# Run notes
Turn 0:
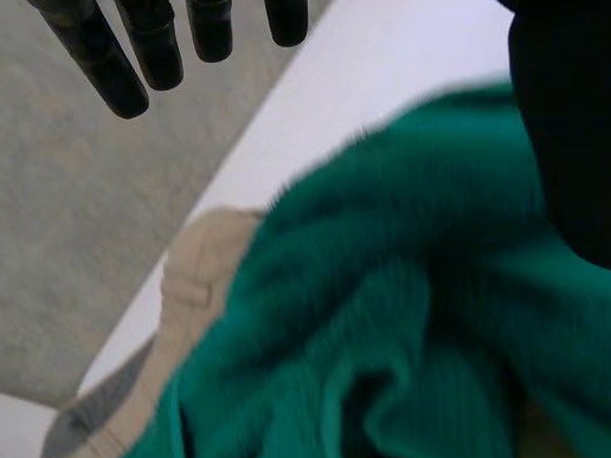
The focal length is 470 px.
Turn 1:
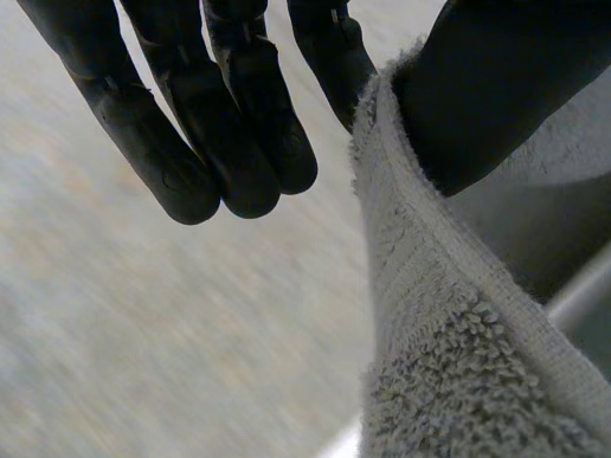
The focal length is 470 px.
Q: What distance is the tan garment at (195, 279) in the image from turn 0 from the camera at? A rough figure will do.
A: Approximately 340 millimeters.
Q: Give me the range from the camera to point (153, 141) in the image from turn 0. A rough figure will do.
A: Approximately 534 millimeters.
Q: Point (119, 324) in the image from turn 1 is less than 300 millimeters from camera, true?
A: No.
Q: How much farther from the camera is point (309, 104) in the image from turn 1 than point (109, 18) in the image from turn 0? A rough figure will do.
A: 110 millimeters.
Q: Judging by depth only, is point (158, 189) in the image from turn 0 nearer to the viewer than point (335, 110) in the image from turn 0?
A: No.
